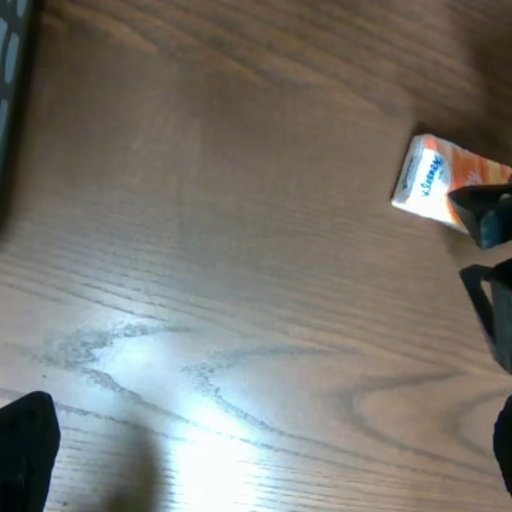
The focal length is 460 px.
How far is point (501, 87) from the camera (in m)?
0.349
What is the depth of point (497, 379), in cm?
37.9
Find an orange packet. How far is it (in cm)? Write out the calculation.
Position in the image: (443, 168)
Edge pixels: (438, 221), (464, 150)
Size in pixels = √((464 − 438)² + (221 − 150)²) = 76 px
Actual size ≈ 5.1 cm
Distance from the camera = focal length × actual size ÷ size in pixels = 460 × 5.1 ÷ 76 = 30.9 cm
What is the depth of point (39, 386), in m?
0.321
